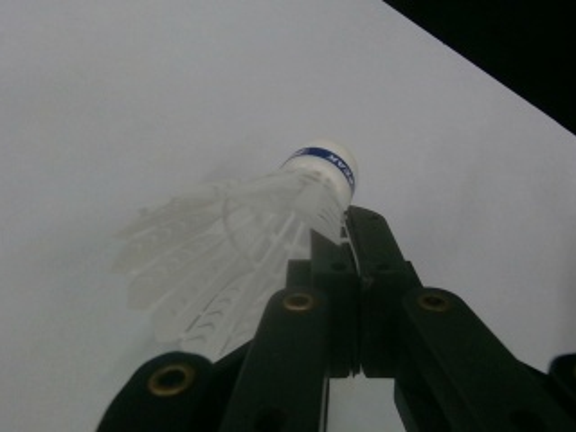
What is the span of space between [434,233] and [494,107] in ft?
0.44

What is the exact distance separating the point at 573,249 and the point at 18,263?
0.874ft

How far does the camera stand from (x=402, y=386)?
0.08 meters

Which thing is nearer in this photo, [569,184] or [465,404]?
[465,404]

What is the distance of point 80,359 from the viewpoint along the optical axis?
0.12 metres

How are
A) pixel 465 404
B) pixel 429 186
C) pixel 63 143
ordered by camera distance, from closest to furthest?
pixel 465 404 → pixel 63 143 → pixel 429 186

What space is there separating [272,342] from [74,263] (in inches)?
3.91

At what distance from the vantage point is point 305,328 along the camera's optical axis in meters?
0.07

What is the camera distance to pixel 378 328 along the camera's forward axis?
7.8 cm

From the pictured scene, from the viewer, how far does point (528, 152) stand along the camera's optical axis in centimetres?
25.2

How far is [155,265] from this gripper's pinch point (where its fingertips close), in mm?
60

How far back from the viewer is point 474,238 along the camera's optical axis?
0.20m

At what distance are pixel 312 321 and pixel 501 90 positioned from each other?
0.938 ft

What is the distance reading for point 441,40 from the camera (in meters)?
0.30

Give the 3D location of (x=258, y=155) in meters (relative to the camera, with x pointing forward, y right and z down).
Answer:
(0.182, -0.014, -0.028)

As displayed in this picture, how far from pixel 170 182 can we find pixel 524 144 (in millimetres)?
230

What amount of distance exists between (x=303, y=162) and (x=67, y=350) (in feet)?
0.30

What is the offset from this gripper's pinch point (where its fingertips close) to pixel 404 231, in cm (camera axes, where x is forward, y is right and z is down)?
(7.3, 4.1, 0.0)

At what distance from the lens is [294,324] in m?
0.07

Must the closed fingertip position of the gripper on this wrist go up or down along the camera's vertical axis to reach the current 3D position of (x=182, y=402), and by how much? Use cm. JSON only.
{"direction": "down", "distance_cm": 1.8}

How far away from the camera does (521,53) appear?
0.31m

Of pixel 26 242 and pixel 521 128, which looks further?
pixel 521 128

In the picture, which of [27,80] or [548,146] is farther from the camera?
[548,146]

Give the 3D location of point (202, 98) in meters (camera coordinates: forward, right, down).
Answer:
(0.189, -0.041, -0.057)

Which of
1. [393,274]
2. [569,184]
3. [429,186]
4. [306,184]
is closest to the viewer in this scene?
[393,274]

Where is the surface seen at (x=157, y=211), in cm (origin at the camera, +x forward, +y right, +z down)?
(14.4, -4.7, -0.2)

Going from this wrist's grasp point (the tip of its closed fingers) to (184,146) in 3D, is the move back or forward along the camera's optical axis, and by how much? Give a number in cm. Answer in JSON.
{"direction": "forward", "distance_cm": 5.9}
